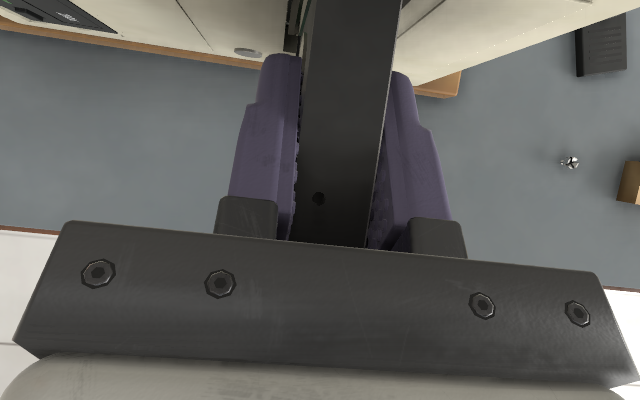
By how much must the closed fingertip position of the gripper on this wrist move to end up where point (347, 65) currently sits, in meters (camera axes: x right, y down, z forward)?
(0.004, -0.003, -0.035)

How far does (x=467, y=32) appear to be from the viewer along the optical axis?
125 mm

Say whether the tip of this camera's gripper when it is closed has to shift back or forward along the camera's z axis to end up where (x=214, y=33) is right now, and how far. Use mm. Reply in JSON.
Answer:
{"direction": "forward", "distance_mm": 46}

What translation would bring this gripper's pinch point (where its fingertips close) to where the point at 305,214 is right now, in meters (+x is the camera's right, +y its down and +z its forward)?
(-0.006, 0.031, -0.031)

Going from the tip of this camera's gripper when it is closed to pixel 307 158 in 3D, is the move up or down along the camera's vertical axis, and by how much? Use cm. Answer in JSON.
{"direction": "down", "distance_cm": 1.8}

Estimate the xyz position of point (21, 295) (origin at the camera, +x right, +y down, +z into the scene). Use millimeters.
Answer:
(-782, 250, 1067)

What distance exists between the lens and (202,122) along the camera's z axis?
0.247 meters

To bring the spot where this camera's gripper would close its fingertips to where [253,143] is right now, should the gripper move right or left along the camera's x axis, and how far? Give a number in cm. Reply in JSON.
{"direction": "left", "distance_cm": 1.7}

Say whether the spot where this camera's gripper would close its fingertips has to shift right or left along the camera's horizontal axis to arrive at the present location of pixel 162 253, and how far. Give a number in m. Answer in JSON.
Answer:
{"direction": "left", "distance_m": 0.027}

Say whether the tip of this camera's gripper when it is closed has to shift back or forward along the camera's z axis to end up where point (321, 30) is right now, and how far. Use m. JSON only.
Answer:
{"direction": "back", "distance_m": 0.037}

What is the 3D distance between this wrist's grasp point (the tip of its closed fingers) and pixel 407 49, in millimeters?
50

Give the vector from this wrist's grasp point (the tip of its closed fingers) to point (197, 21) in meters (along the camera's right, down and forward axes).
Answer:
(-0.050, -0.042, 0.030)

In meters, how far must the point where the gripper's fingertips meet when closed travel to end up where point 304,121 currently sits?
0.036

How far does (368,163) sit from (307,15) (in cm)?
7.8

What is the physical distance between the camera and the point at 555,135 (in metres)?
0.273

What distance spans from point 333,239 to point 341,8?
0.175ft

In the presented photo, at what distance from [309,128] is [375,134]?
1.6 centimetres

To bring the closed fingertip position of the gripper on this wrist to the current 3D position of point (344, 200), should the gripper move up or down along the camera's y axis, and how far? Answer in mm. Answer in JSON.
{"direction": "down", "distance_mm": 28}

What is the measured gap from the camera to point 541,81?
26.6cm

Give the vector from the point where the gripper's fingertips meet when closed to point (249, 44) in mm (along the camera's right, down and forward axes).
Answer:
(-35, -44, 59)
